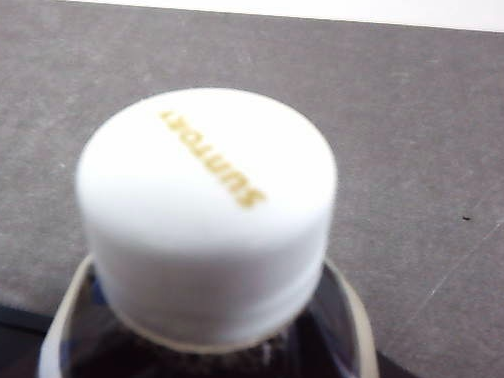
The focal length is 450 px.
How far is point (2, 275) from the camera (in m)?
0.29
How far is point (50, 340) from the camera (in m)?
0.08
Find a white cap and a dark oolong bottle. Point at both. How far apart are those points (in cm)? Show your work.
White cap: pixel (206, 186), depth ≈ 6.4 cm
Dark oolong bottle: pixel (206, 329), depth ≈ 6.3 cm
Offset across the image ≈ 2.0 cm
Depth offset = 6.4 - 6.3 = 0.1 cm
Straight-line distance = sqrt(offset across the image^2 + depth offset^2) = sqrt(2.0^2 + 0.1^2) = 2.0 cm
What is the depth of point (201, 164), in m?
0.07
